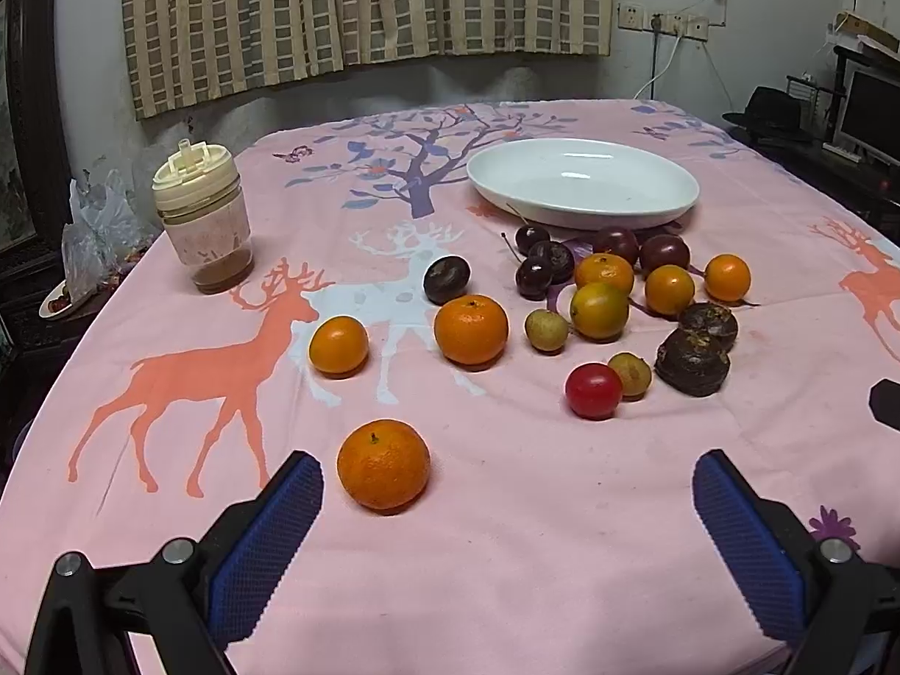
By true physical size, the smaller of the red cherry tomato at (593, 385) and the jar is the red cherry tomato.
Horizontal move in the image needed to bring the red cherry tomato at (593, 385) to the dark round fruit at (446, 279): left.
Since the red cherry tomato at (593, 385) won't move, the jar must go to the right in the image to meet it.
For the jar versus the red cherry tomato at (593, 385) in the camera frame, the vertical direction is up.
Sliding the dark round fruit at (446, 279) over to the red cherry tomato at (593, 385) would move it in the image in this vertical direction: down.
